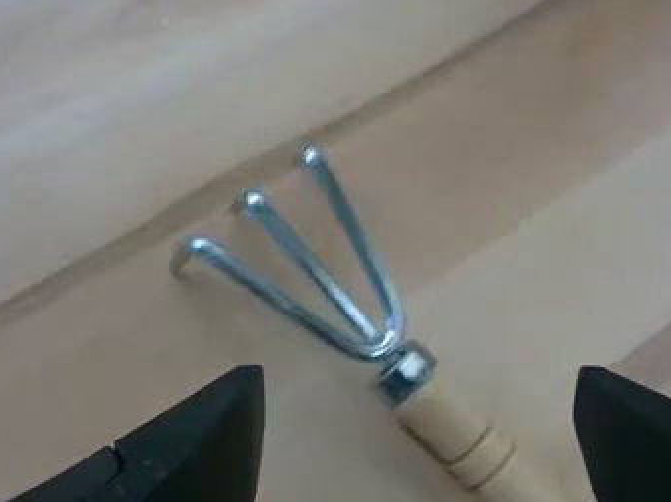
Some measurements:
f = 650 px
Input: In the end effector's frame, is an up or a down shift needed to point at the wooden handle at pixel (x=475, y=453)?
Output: down
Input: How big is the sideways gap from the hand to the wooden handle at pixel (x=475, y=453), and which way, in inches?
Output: 0.6 to the right
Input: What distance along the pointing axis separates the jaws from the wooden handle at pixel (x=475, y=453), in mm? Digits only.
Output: 25
